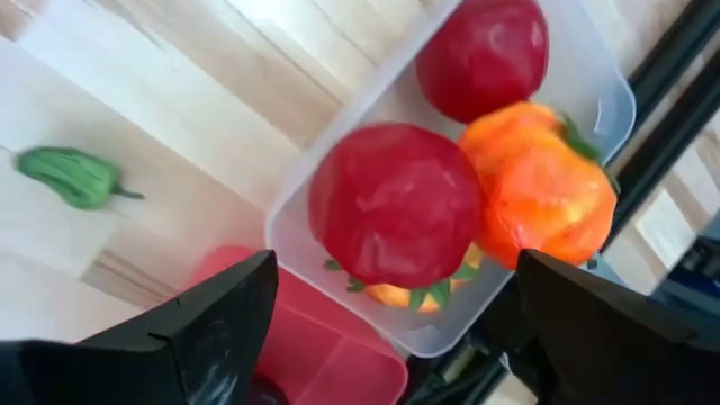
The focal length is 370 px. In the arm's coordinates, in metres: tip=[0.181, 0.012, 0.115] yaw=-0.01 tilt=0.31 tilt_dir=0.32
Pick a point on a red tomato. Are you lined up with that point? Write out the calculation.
Red tomato: pixel (480, 65)
Where the gripper would land: (375, 241)
Offset right in the picture ≈ 0.065 m
Offset up in the picture ≈ 0.066 m
Picture right, in the arm's axes = (cos(yaw), sin(yaw)) = (cos(-0.01), sin(-0.01)) = (1.000, -0.010)
Picture up, in the arm's axes = (-sin(yaw), cos(yaw)) = (0.010, 1.000)
Move = offset right * picture right + offset up * picture up = 0.065 * (1.000, -0.010) + 0.066 * (0.010, 1.000) = (0.066, 0.065) m
Goal = tip + move = (0.181, 0.012) + (0.066, 0.065) = (0.247, 0.077) m
Distance to move = sqrt(0.066^2 + 0.065^2) = 0.093 m
Lined up (within 0.02 m)? 0.093 >= 0.02, so no
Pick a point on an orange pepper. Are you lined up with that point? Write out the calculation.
Orange pepper: pixel (548, 198)
Where the gripper would land: (375, 241)
Offset right in the picture ≈ 0.070 m
Offset up in the picture ≈ 0.012 m
Picture right, in the arm's axes = (cos(yaw), sin(yaw)) = (cos(-0.01), sin(-0.01)) = (1.000, -0.010)
Picture up, in the arm's axes = (-sin(yaw), cos(yaw)) = (0.010, 1.000)
Move = offset right * picture right + offset up * picture up = 0.070 * (1.000, -0.010) + 0.012 * (0.010, 1.000) = (0.070, 0.011) m
Goal = tip + move = (0.181, 0.012) + (0.070, 0.011) = (0.251, 0.023) m
Distance to move = sqrt(0.070^2 + 0.011^2) = 0.071 m
Lined up (within 0.02 m)? 0.071 >= 0.02, so no
